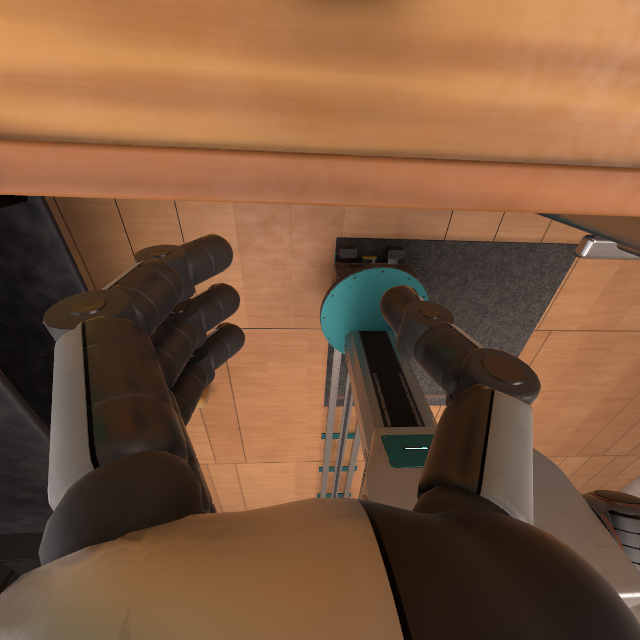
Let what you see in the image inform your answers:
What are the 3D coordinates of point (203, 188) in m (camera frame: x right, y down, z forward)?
(-0.097, -0.110, 0.234)

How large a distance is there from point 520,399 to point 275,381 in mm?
1630

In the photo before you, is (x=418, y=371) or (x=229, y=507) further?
(x=229, y=507)

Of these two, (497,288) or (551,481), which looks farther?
(497,288)

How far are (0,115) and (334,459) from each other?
7.579 ft

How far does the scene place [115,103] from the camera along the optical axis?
208mm

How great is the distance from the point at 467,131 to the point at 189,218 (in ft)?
3.670

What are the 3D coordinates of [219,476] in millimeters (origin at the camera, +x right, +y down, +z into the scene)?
(-790, 1230, 2203)

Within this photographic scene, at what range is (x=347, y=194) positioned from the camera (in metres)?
0.241

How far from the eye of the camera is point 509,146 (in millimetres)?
235

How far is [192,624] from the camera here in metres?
0.024

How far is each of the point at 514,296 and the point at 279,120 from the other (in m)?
1.518

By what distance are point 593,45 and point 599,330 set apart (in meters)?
1.904

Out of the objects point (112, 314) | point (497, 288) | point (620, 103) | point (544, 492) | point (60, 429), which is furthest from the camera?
point (497, 288)

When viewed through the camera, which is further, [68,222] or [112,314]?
[68,222]

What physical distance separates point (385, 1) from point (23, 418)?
94.6 cm

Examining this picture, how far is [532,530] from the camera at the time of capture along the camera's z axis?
1.64 inches

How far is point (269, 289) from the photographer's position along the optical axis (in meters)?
1.305

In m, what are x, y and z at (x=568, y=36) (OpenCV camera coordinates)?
(0.176, -0.201, 0.199)

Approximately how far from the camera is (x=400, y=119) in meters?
0.222

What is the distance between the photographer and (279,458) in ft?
6.887

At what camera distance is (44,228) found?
0.692 m

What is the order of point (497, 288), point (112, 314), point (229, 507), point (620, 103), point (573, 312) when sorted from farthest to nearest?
point (229, 507), point (573, 312), point (497, 288), point (620, 103), point (112, 314)
